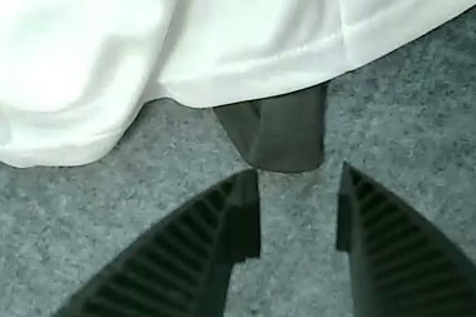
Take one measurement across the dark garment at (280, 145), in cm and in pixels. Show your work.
Actual span ≈ 3.3 cm
Edge pixels: (270, 98), (287, 172)
Span in the image = √((287 - 270)² + (172 - 98)²) = 76 px
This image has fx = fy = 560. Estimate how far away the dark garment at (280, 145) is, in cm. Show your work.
Distance = focal length × actual span / span in the image = 560 × 3.3 / 76 = 24.3 cm
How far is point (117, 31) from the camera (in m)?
0.22
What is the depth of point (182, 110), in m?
0.26
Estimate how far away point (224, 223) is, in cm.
11.3
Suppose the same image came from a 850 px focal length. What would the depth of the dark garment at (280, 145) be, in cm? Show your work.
Distance = focal length × actual span / span in the image = 850 × 3.3 / 76 = 36.9 cm
